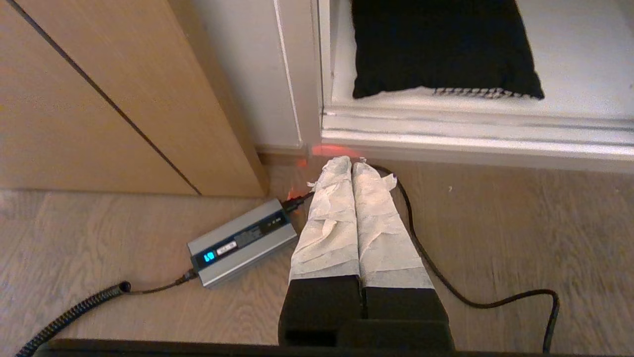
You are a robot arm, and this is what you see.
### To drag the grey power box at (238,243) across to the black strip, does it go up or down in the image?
up

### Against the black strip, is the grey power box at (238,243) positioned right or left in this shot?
right

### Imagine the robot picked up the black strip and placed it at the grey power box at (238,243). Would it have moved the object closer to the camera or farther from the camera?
farther

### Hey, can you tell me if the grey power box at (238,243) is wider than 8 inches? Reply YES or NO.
NO

